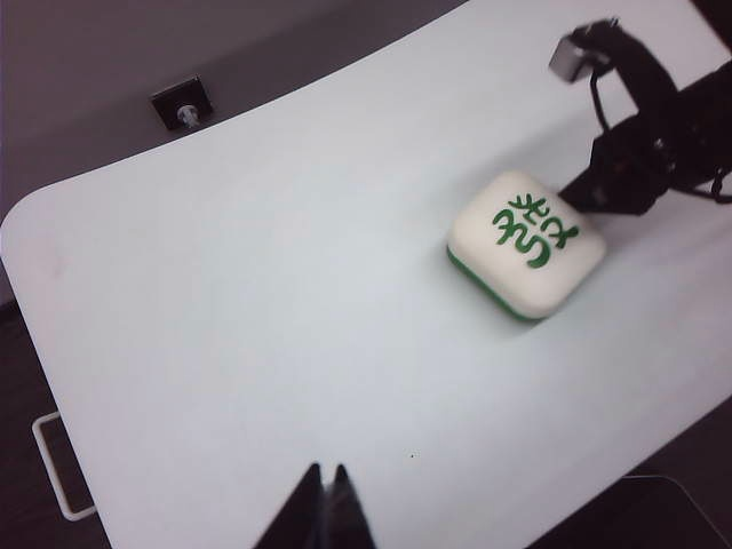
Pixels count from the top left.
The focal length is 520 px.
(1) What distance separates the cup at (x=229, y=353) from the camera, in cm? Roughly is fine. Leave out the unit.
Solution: Not in this picture.
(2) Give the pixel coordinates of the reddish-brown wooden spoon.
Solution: Not in frame.
